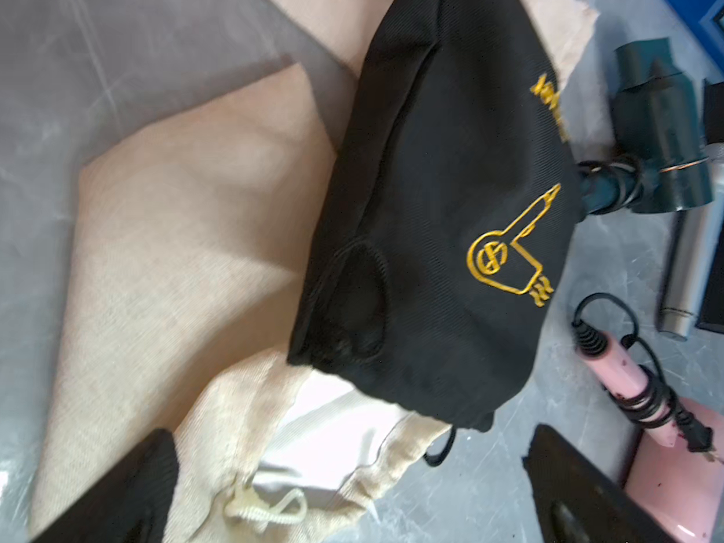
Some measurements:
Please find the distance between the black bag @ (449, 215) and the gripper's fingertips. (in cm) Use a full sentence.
The black bag sits 13.2 cm from the gripper's fingertips.

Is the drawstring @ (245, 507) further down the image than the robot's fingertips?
Yes.

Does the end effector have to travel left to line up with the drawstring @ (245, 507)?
yes

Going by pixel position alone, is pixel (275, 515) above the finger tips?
No.

